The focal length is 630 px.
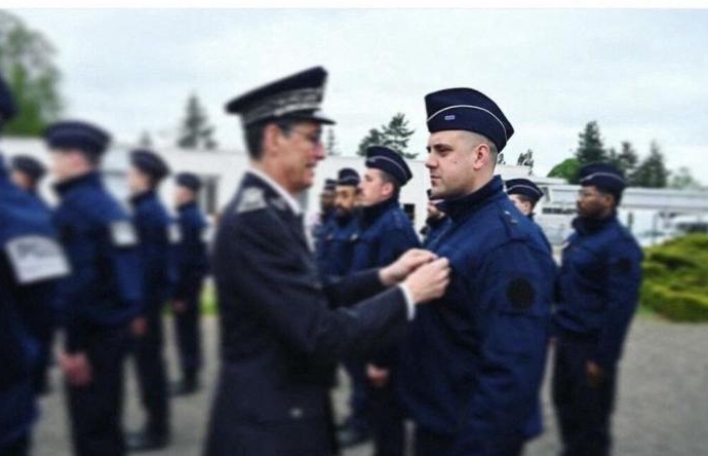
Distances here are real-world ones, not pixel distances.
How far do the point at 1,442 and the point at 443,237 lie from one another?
1054 mm

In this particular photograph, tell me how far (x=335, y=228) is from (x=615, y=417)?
217 cm

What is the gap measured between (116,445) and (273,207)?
87 centimetres

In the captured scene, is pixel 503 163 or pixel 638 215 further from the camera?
pixel 638 215

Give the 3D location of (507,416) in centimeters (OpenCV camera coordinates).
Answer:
(31, 38, 127)

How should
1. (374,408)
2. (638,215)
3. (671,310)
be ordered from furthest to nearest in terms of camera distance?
(671,310), (374,408), (638,215)

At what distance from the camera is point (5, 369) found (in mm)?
1273

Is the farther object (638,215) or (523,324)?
(638,215)

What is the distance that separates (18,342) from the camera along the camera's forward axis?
128 centimetres

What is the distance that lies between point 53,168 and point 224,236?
0.36m

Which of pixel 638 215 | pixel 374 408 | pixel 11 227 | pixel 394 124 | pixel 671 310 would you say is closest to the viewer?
pixel 11 227

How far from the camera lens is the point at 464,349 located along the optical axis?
55.7 inches

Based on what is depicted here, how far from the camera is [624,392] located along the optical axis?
4.65m

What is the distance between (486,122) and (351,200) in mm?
2029

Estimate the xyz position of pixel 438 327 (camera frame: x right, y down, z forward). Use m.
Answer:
(0.19, 0.23, 1.44)

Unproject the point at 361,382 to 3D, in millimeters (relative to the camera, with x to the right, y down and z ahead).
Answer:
(41, 832, 3398)

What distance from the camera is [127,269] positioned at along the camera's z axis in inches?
56.4

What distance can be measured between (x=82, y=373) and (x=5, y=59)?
722 millimetres

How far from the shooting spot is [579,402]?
2981mm

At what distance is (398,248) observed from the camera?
107 inches

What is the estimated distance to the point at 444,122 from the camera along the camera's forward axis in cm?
138

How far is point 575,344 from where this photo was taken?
265 centimetres

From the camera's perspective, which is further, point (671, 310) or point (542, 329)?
point (671, 310)
